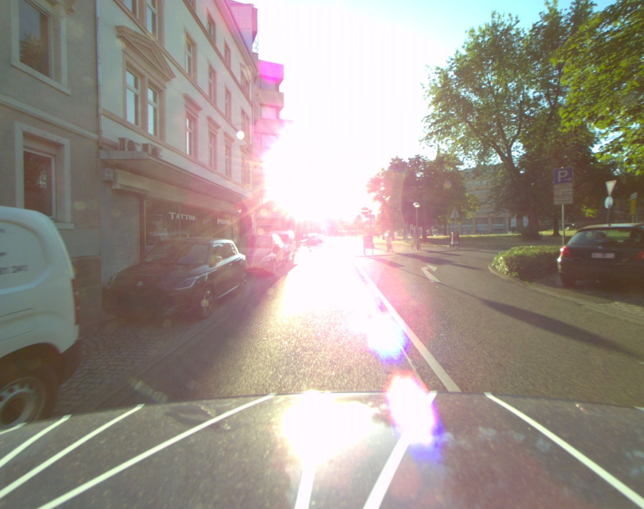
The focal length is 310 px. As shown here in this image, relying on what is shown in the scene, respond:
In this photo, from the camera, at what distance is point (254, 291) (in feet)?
30.8

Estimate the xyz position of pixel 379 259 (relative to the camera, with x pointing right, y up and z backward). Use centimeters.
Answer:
(339, -23, -1825)

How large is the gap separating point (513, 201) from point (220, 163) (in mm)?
28232

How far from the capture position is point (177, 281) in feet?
18.3

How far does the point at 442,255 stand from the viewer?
18656mm

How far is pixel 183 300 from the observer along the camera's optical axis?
5412 mm

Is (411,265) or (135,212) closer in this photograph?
(135,212)

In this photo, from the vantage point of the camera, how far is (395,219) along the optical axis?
6160cm

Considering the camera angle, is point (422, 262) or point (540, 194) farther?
point (540, 194)

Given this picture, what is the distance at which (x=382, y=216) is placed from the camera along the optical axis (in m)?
68.9

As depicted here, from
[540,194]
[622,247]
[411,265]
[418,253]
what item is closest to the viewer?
[622,247]

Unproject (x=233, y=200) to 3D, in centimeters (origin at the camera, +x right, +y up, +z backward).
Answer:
(-528, 326, -1858)

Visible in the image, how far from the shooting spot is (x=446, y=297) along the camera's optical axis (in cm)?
766

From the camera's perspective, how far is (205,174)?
16.7m

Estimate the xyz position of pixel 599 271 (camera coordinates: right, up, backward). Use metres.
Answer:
(5.98, -0.36, -6.63)

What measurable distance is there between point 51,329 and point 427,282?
9096mm

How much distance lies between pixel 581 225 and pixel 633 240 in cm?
5311

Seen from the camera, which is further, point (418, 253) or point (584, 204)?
point (584, 204)

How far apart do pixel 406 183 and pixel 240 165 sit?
30672mm

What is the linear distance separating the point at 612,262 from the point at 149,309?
906cm

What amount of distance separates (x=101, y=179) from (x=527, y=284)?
1259cm

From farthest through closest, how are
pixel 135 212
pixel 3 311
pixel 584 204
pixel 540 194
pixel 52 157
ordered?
pixel 584 204
pixel 540 194
pixel 135 212
pixel 52 157
pixel 3 311

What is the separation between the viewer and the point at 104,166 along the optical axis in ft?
30.4
